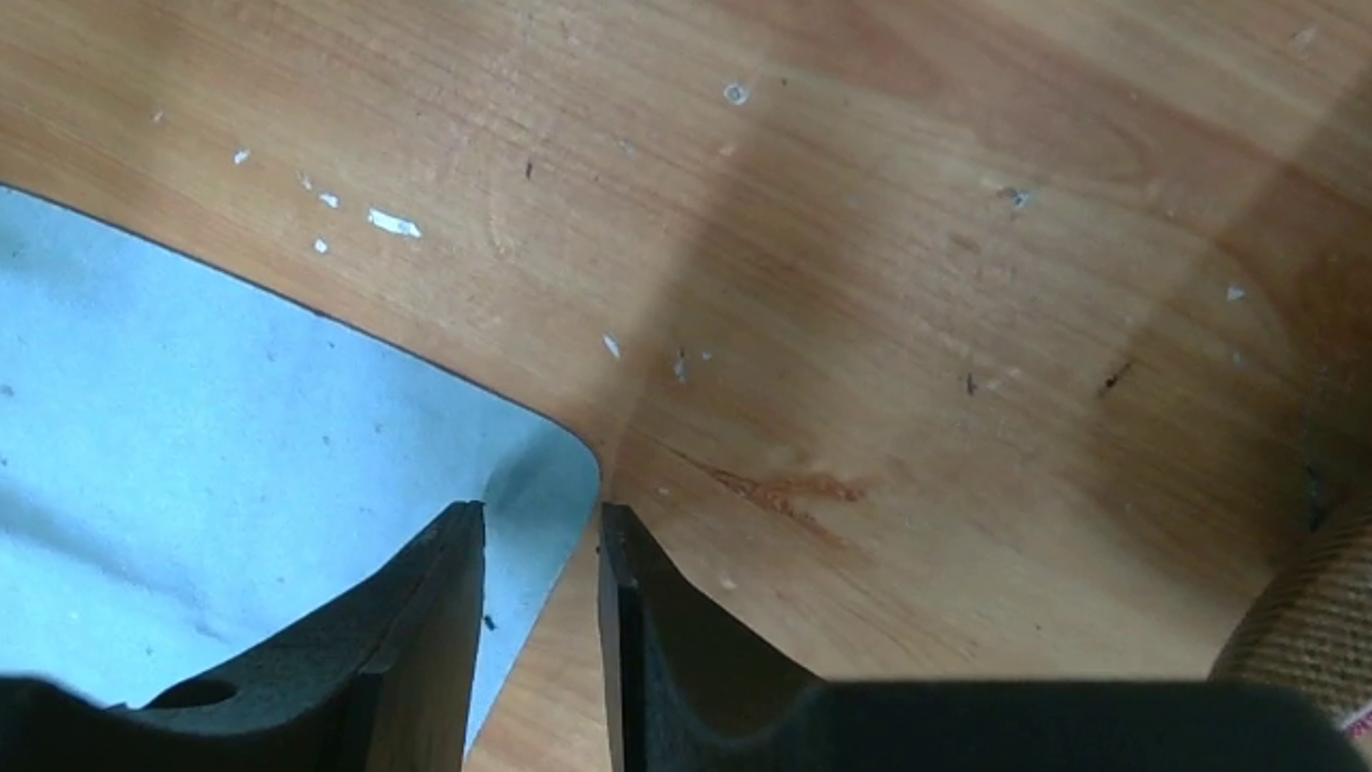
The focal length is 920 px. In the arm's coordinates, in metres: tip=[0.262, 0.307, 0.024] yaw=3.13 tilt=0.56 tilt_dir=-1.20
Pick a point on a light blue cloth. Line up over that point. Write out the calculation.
Light blue cloth: at (139, 456)
Going straight down, the gripper lands at: (546, 513)
Offset right in the image ≈ -0.078 m
Offset up in the image ≈ 0.003 m
Image right, in the arm's axes = (cos(yaw), sin(yaw)) = (cos(3.13), sin(3.13)) = (-1.000, 0.012)
Image up, in the arm's axes = (-sin(yaw), cos(yaw)) = (-0.012, -1.000)
Move = offset right × image right + offset up × image up = -0.078 × (-1.000, 0.012) + 0.003 × (-0.012, -1.000) = (0.078, -0.004) m
Target = tip + move = (0.262, 0.307) + (0.078, -0.004) = (0.340, 0.303) m
Distance to move = √(0.078² + (-0.004)²) = 0.078 m
Lined up before the move (within 0.02 m)? 0.078 ≥ 0.02, so no
